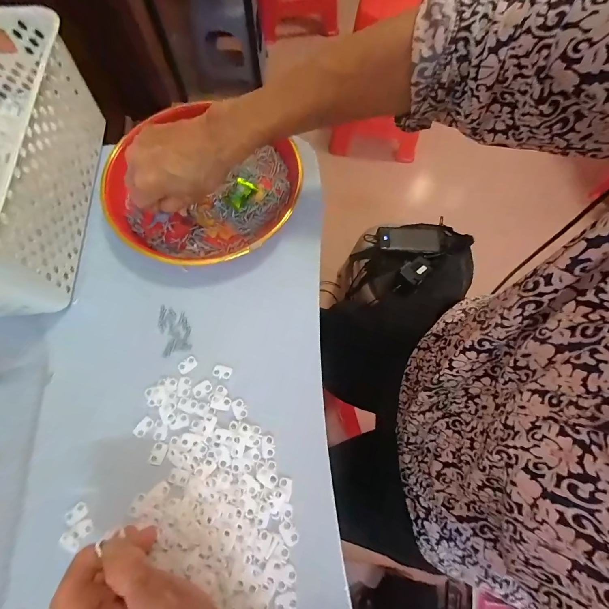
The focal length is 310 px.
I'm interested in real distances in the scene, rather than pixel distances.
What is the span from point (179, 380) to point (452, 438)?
0.951 feet

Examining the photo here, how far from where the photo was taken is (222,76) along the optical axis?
1.564 metres

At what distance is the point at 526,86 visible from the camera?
22.2 centimetres

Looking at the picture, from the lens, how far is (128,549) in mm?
212

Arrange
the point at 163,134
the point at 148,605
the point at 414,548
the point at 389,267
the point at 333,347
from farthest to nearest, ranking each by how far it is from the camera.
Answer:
the point at 389,267, the point at 333,347, the point at 414,548, the point at 163,134, the point at 148,605

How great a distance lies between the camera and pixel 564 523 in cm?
18.4

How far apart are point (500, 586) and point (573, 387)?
0.893ft

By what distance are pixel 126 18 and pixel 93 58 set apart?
29.1 centimetres

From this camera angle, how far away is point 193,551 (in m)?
0.248

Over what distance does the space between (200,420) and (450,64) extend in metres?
0.358

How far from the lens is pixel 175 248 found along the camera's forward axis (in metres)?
0.345

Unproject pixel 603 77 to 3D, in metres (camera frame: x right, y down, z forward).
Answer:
(0.172, -0.131, 0.179)

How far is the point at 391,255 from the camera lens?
2.577ft

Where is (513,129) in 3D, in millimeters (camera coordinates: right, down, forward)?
(175, -146, 260)

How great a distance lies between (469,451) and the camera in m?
0.305

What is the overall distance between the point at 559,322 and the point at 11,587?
45.5 centimetres

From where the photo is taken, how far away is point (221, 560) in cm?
24.6

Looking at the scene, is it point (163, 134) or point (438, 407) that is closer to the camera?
point (163, 134)

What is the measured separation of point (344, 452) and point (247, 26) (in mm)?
1738

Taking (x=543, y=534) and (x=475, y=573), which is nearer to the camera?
(x=543, y=534)

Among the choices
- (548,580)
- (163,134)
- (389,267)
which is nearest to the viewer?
(548,580)

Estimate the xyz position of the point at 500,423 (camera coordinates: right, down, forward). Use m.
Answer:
(0.158, 0.096, 0.251)

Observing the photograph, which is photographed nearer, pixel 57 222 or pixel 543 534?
pixel 543 534
